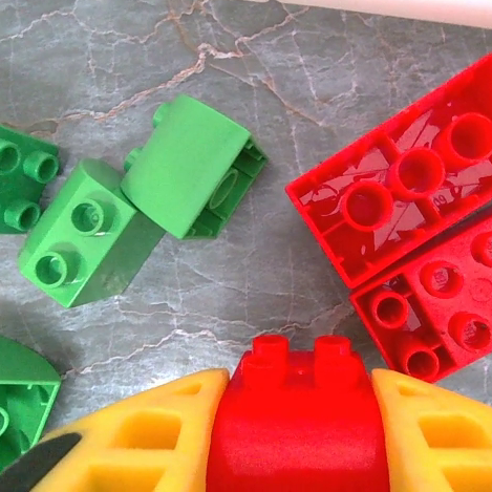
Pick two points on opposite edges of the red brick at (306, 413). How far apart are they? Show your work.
True size: about 2.8 cm
Opposite edges: (217, 413), (379, 413)
Apparent size = 379 - 217 = 162 px
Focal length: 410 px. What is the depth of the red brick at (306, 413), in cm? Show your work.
Distance = focal length * true size / apparent size = 410 * 2.8 / 162 = 7.1 cm
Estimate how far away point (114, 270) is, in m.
0.116
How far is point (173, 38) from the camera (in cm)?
13.2
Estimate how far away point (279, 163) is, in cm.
13.0
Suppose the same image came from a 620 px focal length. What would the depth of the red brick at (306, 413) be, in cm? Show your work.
Distance = focal length * true size / apparent size = 620 * 2.8 / 162 = 10.7 cm
